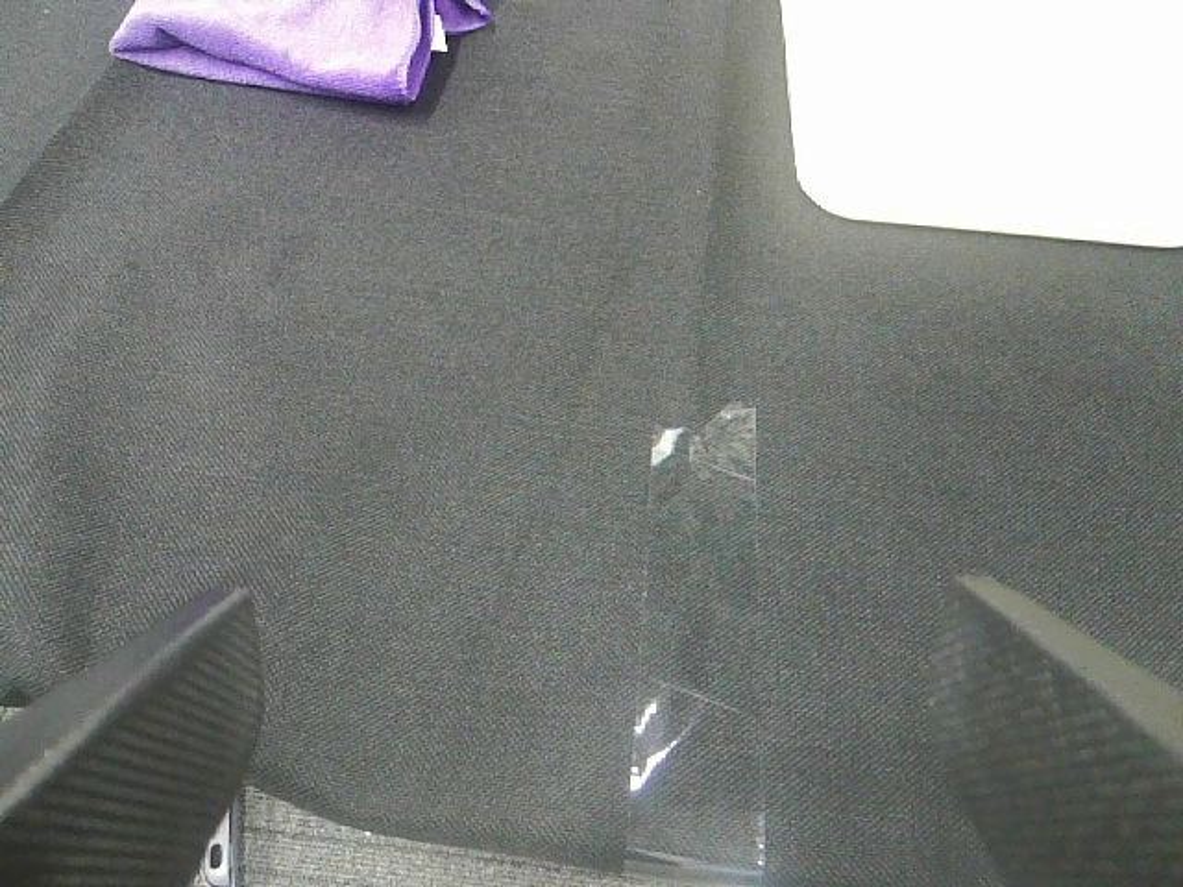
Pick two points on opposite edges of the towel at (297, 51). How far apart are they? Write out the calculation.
Physical span ≈ 17.0 cm
Edges: (113, 51), (429, 51)
Span in pixels = 429 − 113 = 316 px
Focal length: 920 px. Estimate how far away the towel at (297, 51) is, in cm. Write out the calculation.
Distance = focal length × physical span / span in pixels = 920 × 17.0 / 316 = 49.5 cm
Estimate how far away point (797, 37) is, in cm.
53.3
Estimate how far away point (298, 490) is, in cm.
36.8
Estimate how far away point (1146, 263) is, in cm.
46.1
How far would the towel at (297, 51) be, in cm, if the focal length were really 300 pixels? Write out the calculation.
Distance = focal length × physical span / span in pixels = 300 × 17.0 / 316 = 16.1 cm
